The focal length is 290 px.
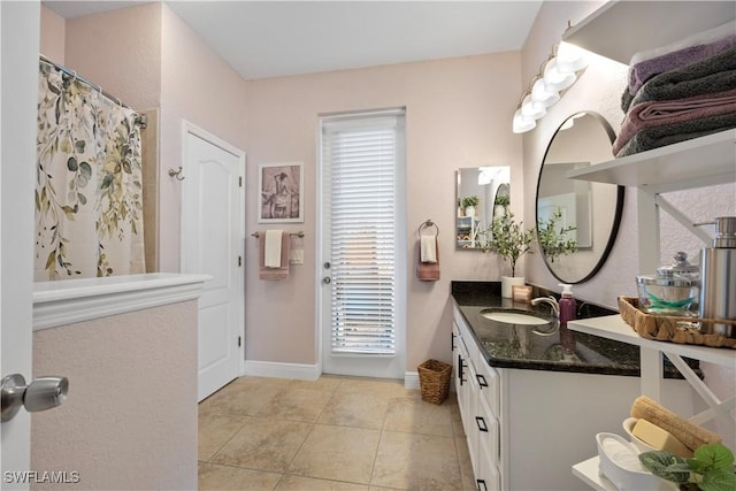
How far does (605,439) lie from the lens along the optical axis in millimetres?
675

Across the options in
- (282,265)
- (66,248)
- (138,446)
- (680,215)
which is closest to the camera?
(680,215)

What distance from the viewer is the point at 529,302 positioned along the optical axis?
1.93 meters

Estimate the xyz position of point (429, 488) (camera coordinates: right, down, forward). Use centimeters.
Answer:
(30, 120, 142)

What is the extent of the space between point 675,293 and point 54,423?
1.37m

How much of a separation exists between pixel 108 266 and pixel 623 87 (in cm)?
268

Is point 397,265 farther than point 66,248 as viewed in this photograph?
Yes

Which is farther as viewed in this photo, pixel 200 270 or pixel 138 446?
pixel 200 270

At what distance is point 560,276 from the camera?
1.68m

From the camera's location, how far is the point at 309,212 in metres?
2.62

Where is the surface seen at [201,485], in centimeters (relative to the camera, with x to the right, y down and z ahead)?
(-83, 121, 145)

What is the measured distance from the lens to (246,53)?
242 centimetres

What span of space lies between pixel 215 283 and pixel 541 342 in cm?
231

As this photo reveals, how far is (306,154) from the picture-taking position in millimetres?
2648

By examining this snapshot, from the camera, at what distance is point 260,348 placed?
2701 millimetres

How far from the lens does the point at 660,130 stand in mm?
558

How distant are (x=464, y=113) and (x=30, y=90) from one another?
8.31 ft

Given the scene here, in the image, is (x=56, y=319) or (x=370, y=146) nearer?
(x=56, y=319)

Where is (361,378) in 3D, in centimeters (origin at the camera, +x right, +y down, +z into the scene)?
(-6, 121, 262)

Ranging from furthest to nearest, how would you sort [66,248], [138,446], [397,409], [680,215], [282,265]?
[282,265]
[397,409]
[66,248]
[138,446]
[680,215]

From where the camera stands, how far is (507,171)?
2355mm

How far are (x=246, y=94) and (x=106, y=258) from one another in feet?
6.30

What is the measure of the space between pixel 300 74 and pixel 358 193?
1226 mm
